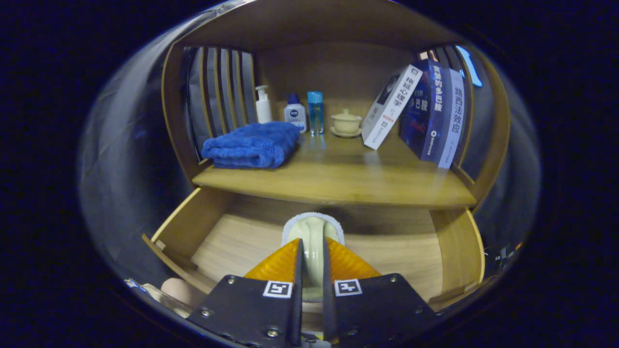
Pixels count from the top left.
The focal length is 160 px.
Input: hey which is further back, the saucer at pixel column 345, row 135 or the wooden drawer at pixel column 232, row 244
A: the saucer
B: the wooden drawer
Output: A
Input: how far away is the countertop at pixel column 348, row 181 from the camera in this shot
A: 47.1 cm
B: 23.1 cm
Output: B
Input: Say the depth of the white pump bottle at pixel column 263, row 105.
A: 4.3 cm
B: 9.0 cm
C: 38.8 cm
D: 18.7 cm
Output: C
